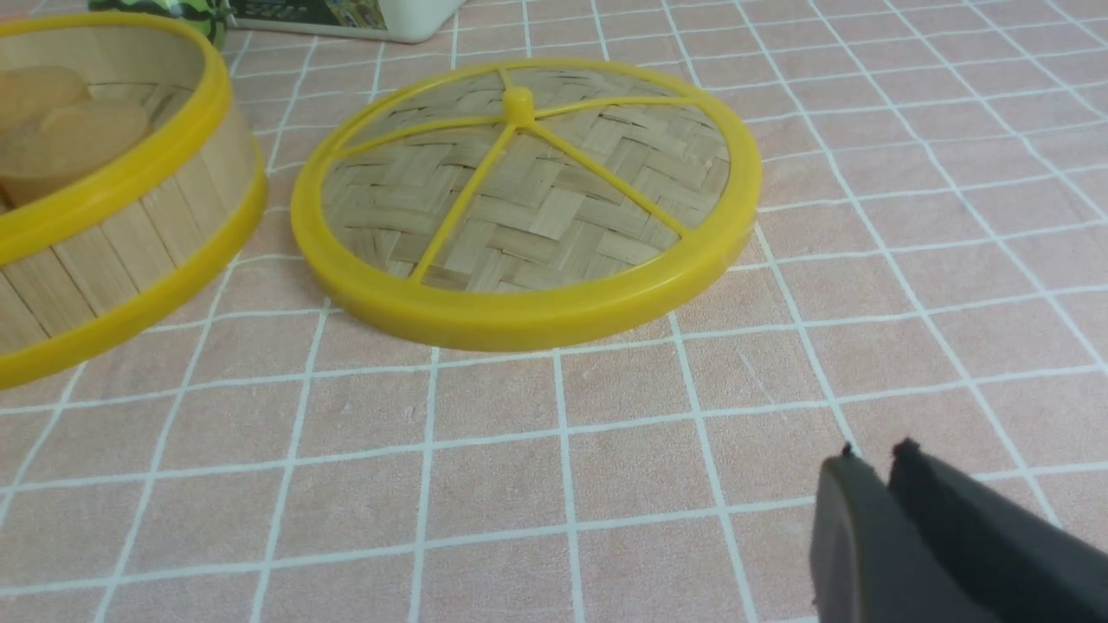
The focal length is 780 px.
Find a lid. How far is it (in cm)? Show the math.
Location: (529, 199)
Endpoints: (293, 231), (760, 179)
Span in pixels = √((760 − 293)² + (231 − 179)²) = 470 px
Actual span ≈ 21.2 cm
Depth = focal length × actual span ÷ span in pixels = 780 × 21.2 ÷ 470 = 35.2 cm
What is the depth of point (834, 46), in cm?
48.2
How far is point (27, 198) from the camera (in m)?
0.310
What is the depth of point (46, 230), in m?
0.293
